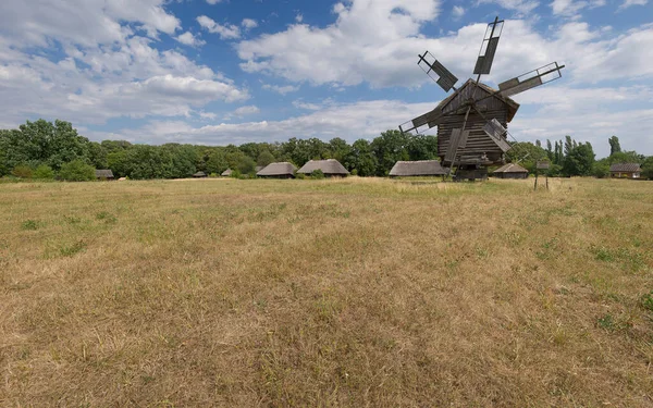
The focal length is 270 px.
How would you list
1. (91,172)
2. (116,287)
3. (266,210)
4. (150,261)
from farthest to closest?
(91,172), (266,210), (150,261), (116,287)

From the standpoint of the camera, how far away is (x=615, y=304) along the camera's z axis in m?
3.81

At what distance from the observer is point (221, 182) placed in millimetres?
37750

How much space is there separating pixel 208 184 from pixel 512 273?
1311 inches

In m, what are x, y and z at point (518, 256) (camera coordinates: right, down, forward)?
(3.94, 1.07, 5.57)

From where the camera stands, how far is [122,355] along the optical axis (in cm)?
293

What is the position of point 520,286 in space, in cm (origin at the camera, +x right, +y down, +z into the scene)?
(308, 131, 431)

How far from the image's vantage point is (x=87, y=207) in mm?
12797

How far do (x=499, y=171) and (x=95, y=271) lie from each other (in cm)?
6323

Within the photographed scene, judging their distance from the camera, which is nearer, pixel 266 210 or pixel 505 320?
pixel 505 320

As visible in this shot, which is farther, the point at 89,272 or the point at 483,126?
the point at 483,126

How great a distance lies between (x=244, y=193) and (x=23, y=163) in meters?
52.3

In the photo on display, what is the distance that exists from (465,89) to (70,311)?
896 inches

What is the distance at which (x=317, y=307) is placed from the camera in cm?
375

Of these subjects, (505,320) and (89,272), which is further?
(89,272)

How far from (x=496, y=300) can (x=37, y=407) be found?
17.3 ft

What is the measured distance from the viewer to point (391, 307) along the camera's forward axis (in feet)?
12.1

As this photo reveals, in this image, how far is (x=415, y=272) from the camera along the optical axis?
189 inches

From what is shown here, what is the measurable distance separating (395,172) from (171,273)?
54652 mm

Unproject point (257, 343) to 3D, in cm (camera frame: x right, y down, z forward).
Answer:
(-79, 160, 312)

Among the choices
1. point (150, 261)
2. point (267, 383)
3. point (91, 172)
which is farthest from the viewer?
point (91, 172)

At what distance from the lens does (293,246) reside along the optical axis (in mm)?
6242

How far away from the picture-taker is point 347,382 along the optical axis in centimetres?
259
